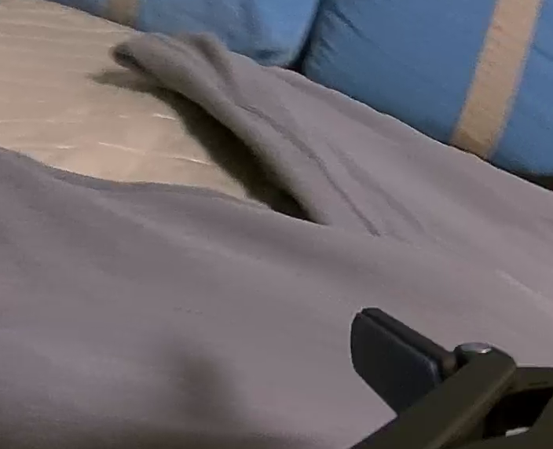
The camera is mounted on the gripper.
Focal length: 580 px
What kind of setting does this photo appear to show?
It looks like the top of a bed or a similar padded piece of furniture.
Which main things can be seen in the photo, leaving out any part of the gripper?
Grey fabric, blue cushions with tan stripes, a beige quilted surface
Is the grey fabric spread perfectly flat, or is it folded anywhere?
It is partly folded back and rumpled, not perfectly flat.
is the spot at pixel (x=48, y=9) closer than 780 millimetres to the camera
yep
